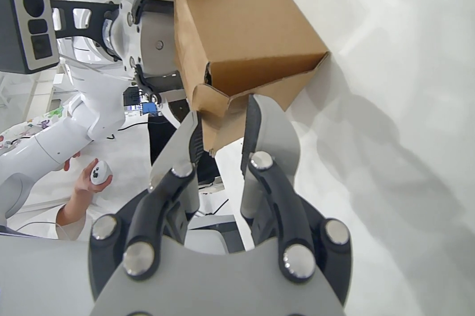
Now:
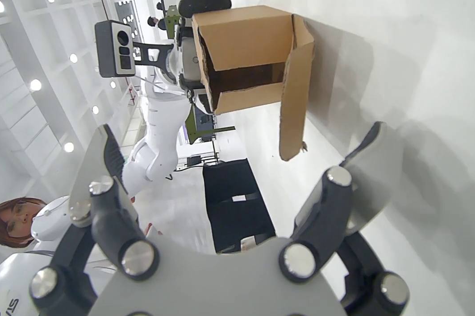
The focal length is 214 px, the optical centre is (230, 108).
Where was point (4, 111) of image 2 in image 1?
out of view
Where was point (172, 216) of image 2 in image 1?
[116, 165]
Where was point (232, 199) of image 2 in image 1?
hidden
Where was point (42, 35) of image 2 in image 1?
out of view
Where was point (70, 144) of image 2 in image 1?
out of view
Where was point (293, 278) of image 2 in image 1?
on the gripper
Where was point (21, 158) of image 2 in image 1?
out of view
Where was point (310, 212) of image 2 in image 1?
on the gripper
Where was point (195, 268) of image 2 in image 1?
on the gripper
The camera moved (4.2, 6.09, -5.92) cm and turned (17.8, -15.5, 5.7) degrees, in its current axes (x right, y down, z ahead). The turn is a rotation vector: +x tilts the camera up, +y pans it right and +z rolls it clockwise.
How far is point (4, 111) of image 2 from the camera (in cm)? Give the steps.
In image 1: out of view, so can't triangulate
Depth ≈ 376.4 cm
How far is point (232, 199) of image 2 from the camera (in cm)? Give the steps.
In image 1: hidden, so can't triangulate
Depth ≈ 86.8 cm
